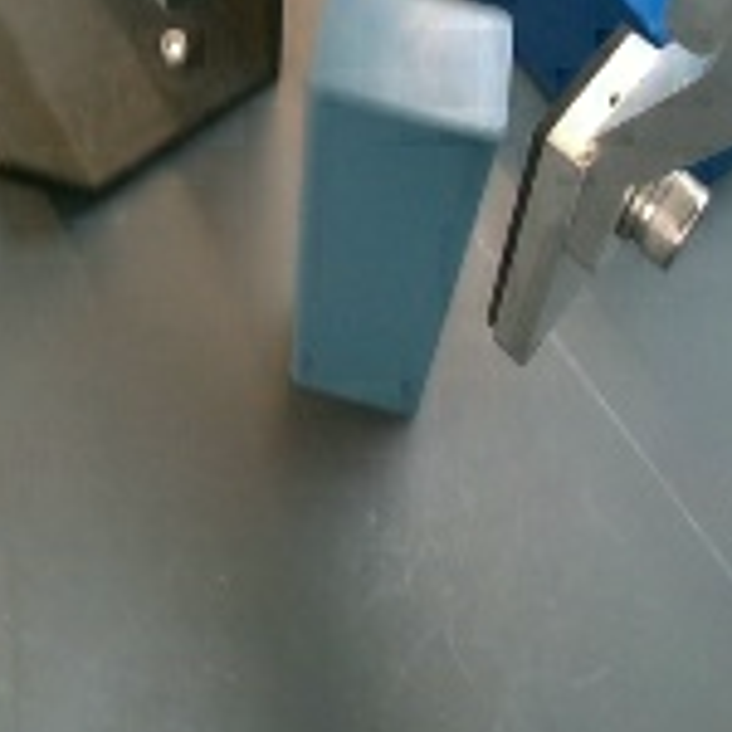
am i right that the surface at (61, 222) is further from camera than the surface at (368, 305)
yes
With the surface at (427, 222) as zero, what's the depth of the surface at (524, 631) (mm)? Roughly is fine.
~48 mm
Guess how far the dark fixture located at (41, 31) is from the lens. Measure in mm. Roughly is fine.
~263 mm
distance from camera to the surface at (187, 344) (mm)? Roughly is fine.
~234 mm
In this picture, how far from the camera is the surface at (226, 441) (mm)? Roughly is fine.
~225 mm
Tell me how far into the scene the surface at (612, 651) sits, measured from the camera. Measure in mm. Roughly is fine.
~219 mm
